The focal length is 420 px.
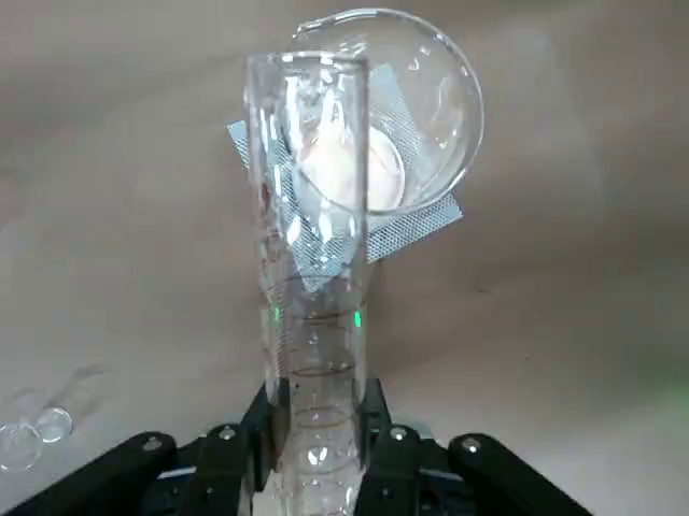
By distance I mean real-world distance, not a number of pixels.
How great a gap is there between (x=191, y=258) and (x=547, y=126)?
40.7 centimetres

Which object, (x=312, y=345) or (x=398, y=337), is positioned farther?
(x=398, y=337)

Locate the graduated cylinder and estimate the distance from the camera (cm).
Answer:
(312,312), 10.8 cm

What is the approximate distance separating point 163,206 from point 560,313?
0.427 m

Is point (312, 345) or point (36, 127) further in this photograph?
point (36, 127)

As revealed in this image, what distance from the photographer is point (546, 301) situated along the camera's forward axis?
44.9 cm

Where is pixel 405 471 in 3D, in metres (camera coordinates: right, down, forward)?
(0.013, 0.045, 0.090)

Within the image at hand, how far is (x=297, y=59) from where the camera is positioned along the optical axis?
4.10 inches

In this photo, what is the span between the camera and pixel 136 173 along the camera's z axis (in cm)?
40.6

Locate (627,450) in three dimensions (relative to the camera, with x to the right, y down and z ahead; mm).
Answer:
(305, 204, 450)

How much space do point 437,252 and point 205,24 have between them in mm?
335

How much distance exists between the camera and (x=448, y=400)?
429 mm

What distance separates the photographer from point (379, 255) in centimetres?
30.1

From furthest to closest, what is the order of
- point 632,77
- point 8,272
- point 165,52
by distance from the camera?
point 632,77 → point 165,52 → point 8,272

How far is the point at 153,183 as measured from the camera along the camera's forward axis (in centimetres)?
40.7

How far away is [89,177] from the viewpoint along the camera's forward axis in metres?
0.400

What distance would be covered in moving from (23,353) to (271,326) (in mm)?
396

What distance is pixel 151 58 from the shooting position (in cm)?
41.5
